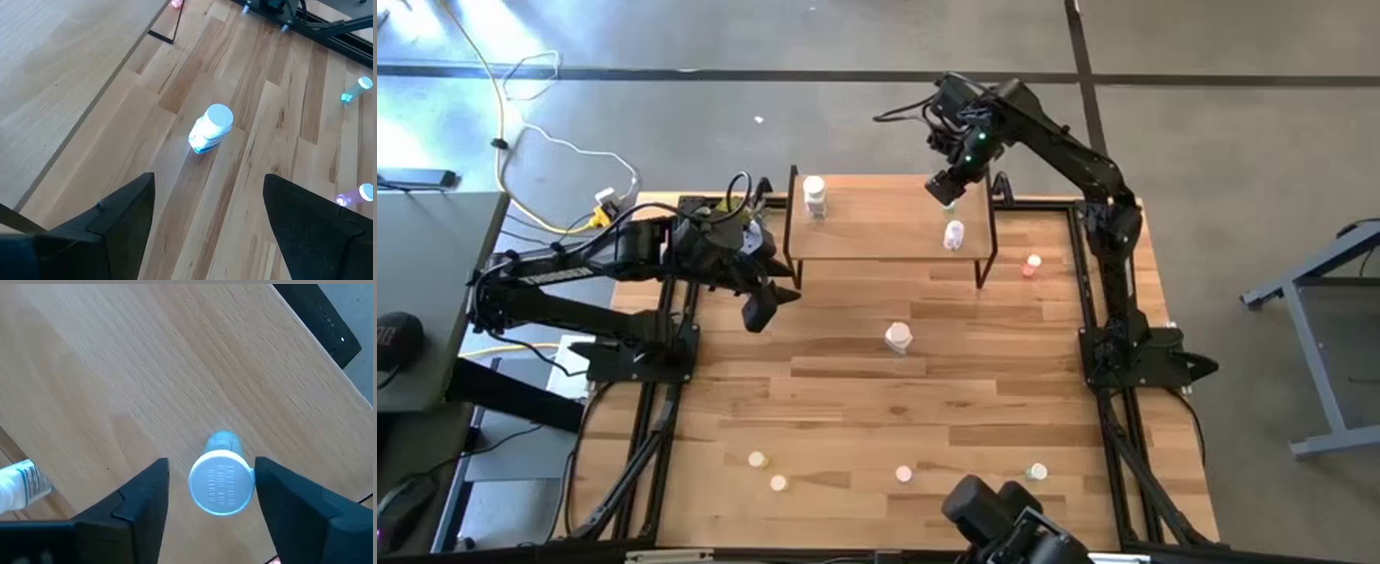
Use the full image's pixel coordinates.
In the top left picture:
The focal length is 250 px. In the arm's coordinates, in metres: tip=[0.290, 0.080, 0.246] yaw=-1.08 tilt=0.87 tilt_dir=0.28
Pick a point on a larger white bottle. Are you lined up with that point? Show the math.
Larger white bottle: at (211, 127)
Spot straight below the gripper: (154, 248)
Error right in the picture: about 0.061 m
Error up in the picture: about 0.146 m
Picture right, in the arm's axes = (cos(yaw), sin(yaw)) = (cos(-1.08), sin(-1.08)) = (0.471, -0.882)
Picture up, in the arm's axes = (-sin(yaw), cos(yaw)) = (0.882, 0.471)
Move = error right * picture right + error up * picture up = 0.061 * (0.471, -0.882) + 0.146 * (0.882, 0.471) = (0.158, 0.015) m
New position = tip + move = (0.290, 0.080) + (0.158, 0.015) = (0.448, 0.095) m
Length of the move = sqrt(0.158^2 + 0.015^2) = 0.159 m
Lined up (within 0.02 m)? 0.159 >= 0.02, so no
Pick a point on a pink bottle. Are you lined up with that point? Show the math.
Pink bottle: at (357, 195)
Spot straight below the gripper: (154, 248)
Error right in the picture: about 0.309 m
Error up in the picture: about 0.077 m
Picture right, in the arm's axes = (cos(yaw), sin(yaw)) = (cos(-1.08), sin(-1.08)) = (0.471, -0.882)
Picture up, in the arm's axes = (-sin(yaw), cos(yaw)) = (0.882, 0.471)
Move = error right * picture right + error up * picture up = 0.309 * (0.471, -0.882) + 0.077 * (0.882, 0.471) = (0.213, -0.236) m
New position = tip + move = (0.290, 0.080) + (0.213, -0.236) = (0.503, -0.156) m
Length of the move = sqrt(0.213^2 + (-0.236)^2) = 0.318 m
Lined up (within 0.02 m)? 0.318 >= 0.02, so no
